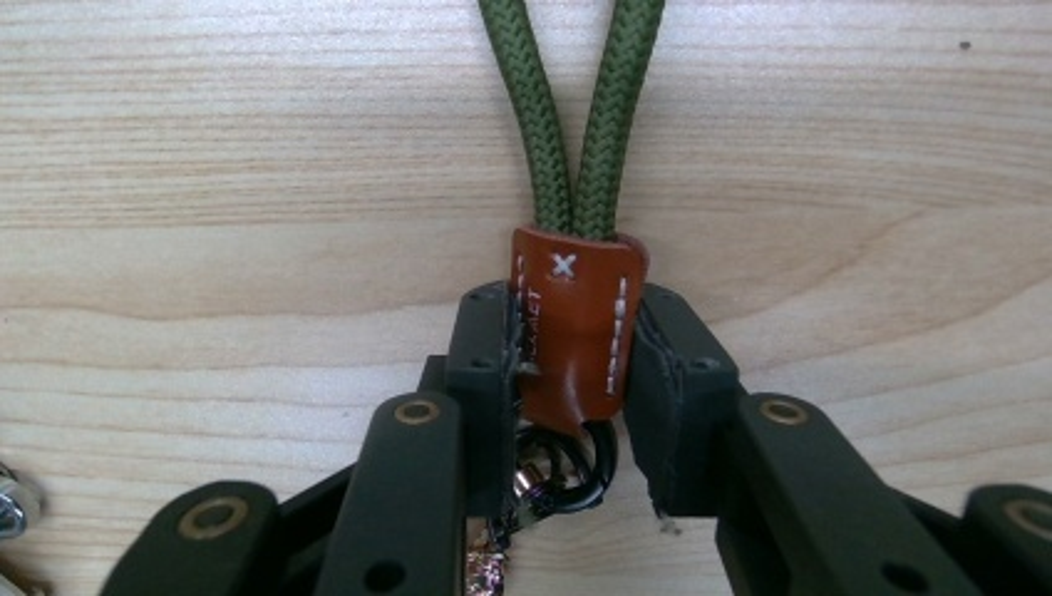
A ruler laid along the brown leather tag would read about 1.2 inches.
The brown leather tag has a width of 0.6 inches.
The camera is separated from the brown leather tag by 3.1 inches.
